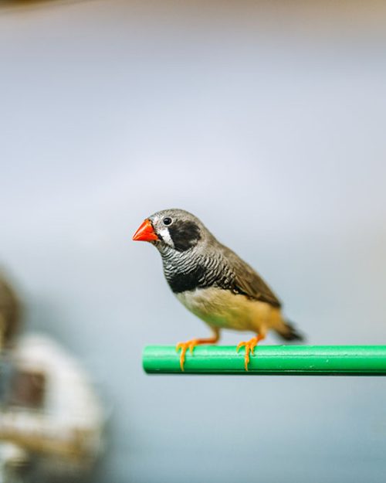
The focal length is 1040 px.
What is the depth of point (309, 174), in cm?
69.1
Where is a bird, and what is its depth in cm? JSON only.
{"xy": [213, 281], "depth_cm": 50.9}
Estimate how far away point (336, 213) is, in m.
0.697
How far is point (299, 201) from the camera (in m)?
0.700
